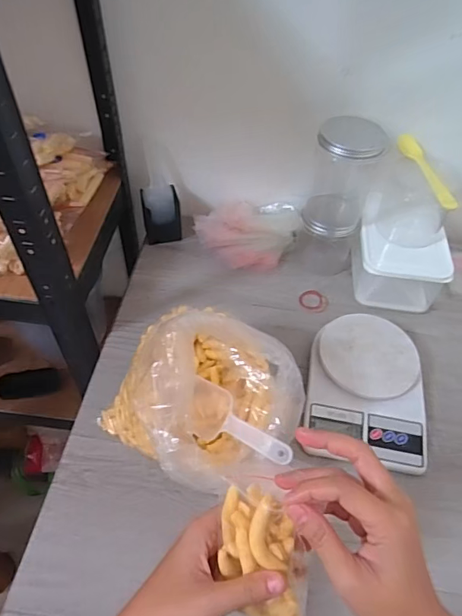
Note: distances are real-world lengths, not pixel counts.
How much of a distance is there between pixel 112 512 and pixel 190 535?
0.24m

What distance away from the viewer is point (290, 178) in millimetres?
813

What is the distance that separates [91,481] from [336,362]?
1.137 ft

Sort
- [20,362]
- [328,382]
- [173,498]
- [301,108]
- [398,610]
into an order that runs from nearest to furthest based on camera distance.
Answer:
1. [398,610]
2. [173,498]
3. [328,382]
4. [301,108]
5. [20,362]

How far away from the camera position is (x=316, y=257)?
2.549ft

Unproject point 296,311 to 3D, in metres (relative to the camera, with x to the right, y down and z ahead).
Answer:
(0.104, 0.006, 0.724)

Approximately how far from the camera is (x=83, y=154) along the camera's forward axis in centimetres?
71.1

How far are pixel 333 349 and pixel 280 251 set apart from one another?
8.42 inches

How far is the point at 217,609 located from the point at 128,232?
0.71m

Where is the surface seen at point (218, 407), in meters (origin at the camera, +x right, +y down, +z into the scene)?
(-0.014, 0.108, 0.494)

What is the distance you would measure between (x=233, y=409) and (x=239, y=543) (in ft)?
0.65

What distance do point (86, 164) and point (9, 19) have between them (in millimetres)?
246

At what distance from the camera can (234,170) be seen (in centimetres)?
81.3

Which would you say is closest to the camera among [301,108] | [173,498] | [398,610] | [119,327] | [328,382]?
[398,610]

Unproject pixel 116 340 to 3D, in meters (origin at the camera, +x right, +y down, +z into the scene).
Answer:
(-0.168, 0.049, 0.667)

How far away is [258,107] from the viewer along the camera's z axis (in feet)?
2.53

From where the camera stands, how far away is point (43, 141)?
2.118ft

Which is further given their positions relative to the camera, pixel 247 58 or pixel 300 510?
pixel 247 58

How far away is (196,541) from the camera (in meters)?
0.31

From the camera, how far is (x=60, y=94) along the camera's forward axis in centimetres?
77.3

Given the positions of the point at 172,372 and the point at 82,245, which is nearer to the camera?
the point at 172,372

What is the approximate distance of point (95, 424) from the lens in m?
0.57

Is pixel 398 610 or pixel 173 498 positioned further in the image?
pixel 173 498
